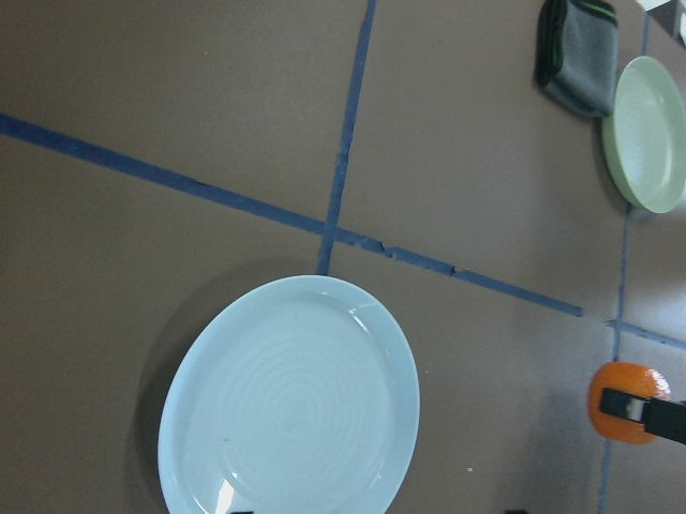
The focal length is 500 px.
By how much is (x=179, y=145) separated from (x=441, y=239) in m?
0.223

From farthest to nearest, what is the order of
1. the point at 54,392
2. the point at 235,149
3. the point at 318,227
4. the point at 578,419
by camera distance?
the point at 578,419, the point at 318,227, the point at 235,149, the point at 54,392

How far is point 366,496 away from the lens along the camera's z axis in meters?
0.355

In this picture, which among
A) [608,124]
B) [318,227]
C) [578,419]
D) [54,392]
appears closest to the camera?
[54,392]

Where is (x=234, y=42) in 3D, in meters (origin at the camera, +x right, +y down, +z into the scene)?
(-0.071, -0.142, 0.326)

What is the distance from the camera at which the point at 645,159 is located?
61.4cm

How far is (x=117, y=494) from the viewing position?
276mm

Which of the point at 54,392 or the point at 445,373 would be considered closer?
the point at 54,392

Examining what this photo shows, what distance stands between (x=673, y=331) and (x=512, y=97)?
1.298 feet

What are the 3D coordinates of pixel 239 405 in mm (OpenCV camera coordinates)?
(-65, 92, 312)

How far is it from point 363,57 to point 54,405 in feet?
1.025

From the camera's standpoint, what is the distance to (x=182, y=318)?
300mm

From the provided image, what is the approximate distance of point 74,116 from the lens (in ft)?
0.895

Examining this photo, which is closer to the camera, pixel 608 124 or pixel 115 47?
pixel 115 47

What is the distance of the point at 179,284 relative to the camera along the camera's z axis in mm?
300

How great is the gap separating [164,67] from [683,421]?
0.475 m

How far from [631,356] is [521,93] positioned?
33.3 centimetres

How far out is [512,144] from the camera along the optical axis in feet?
1.567

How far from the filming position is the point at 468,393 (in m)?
0.431

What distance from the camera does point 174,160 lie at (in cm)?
30.2

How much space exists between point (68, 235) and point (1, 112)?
0.227ft

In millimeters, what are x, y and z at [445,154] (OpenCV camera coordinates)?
(88, -90, 427)

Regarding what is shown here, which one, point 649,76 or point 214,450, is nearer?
point 214,450
